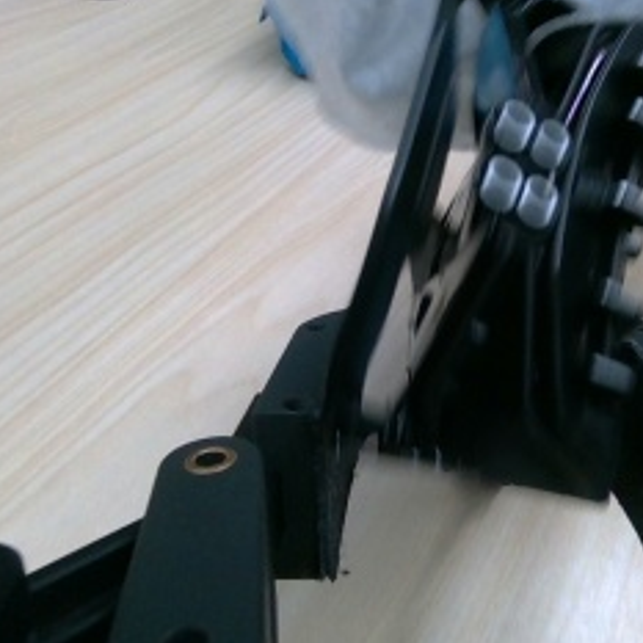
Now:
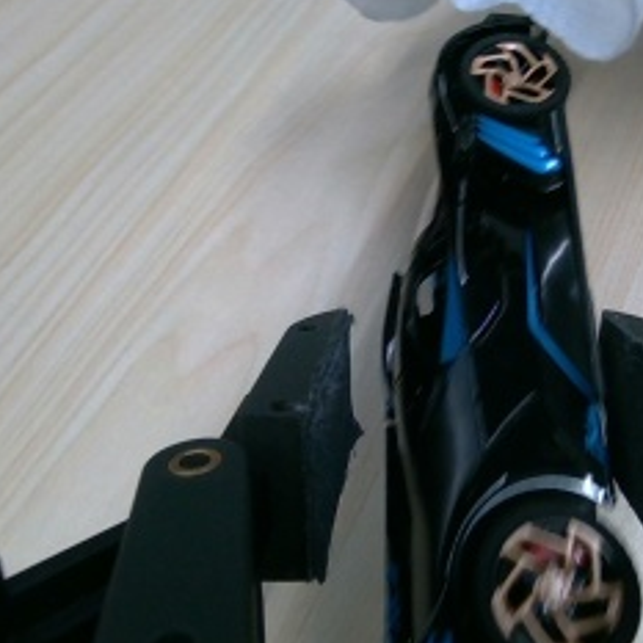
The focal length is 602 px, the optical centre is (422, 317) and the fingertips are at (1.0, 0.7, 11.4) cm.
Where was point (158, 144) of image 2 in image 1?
[194, 232]
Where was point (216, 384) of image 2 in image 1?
[220, 411]
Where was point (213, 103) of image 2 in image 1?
[243, 208]
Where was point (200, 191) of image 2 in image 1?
[224, 269]
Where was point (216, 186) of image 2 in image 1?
[237, 267]
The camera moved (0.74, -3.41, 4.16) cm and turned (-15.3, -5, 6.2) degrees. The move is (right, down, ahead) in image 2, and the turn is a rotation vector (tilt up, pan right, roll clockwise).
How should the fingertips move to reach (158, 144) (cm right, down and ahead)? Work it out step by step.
Same point in image 1: (194, 232)
Lens distortion: small
Corrected for the turn = (194, 232) rotated by (15.3, 5, -6.2) degrees = (222, 87)
Parallax in x = 222 - 158 = 64 px
Pixels from centre = 222 - 422 = -200 px
Depth = (focal length · move right - pixels from centre · move ahead) / parallax = (602 · 0.74 - (-200) · 4.16) / 64 = (445.48 - (-832)) / 64 = 1277.48 / 64 = 20.0 cm
Right of the camera = (x - centre x) · depth / focal length = (158 - 422) · 20.0 / 602 = -8.8 cm
Down from the camera = (y - centre y) · depth / focal length = (144 - 317) · 20.0 / 602 = -5.7 cm
Offset = (right, down, depth) - fingertips = (-8.8, -5.7, 20.0) - (1.0, 0.7, 11.4) = (-9.8, -6.4, 8.6) cm
Would closing now pinch that exact spot? no
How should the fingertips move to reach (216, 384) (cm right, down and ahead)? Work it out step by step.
Same point in image 1: (220, 411)
Lens distortion: small
Corrected for the turn = (220, 411) rotated by (15.3, 5, -6.2) degrees = (281, 267)
Parallax in y = 267 - 384 = -117 px
Pixels from centre = 267 - 317 = -50 px
Depth = (focal length · move down - pixels from centre · move ahead) / parallax = (602 · (-3.41) - (-50) · 4.16) / (-117) = (-2052.82 - (-208)) / (-117) = -1844.82 / (-117) = 15.8 cm
Right of the camera = (x - centre x) · depth / focal length = (216 - 422) · 15.8 / 602 = -5.4 cm
Down from the camera = (y - centre y) · depth / focal length = (384 - 317) · 15.8 / 602 = 1.8 cm
Offset = (right, down, depth) - fingertips = (-5.4, 1.8, 15.8) - (1.0, 0.7, 11.4) = (-6.4, 1.1, 4.4) cm
Would closing now pinch that exact spot? no
